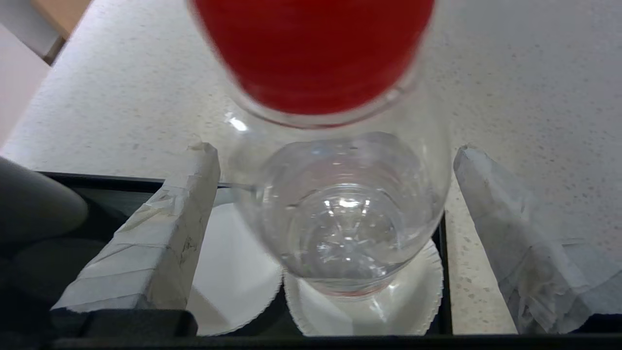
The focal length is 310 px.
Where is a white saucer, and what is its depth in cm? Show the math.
Location: (396, 312)
Edge pixels: (293, 318), (442, 283)
Apparent size = sqrt((442 - 293)**2 + (318 - 283)**2) = 153 px
Physical size ~ 9.6 cm
Distance = focal length * physical size / apparent size = 310 * 9.6 / 153 = 19.5 cm
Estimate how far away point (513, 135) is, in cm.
24.8
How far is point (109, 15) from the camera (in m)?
0.36
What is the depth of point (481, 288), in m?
0.20
